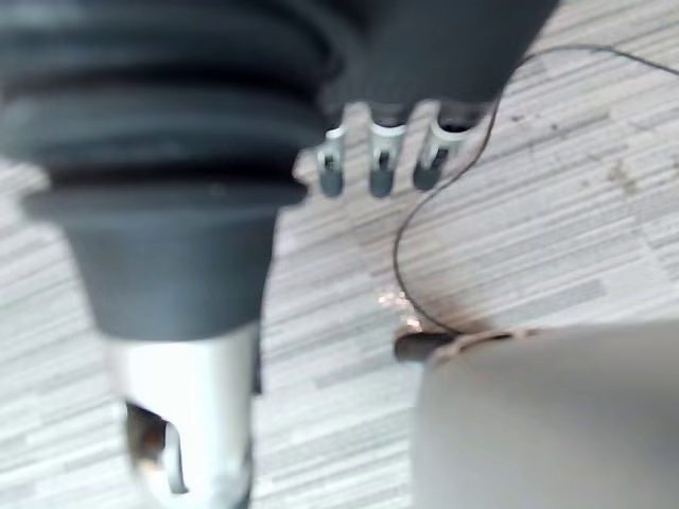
From the viewpoint of this photo, the point at (194, 164) is 4.3 centimeters away.
Seen from the camera, the point at (367, 209) lies at a depth of 61.3 centimeters.
In the real scene, the point at (495, 315) and the point at (379, 404) are separated by 24.0 centimeters, point to point.
Relative to the camera, the point at (124, 373) sits at a depth of 6.3 centimeters.
The estimated depth of the point at (495, 315) from the camera is 51.7 centimeters.
The camera is separated from the point at (515, 274) by 52.6 centimeters.
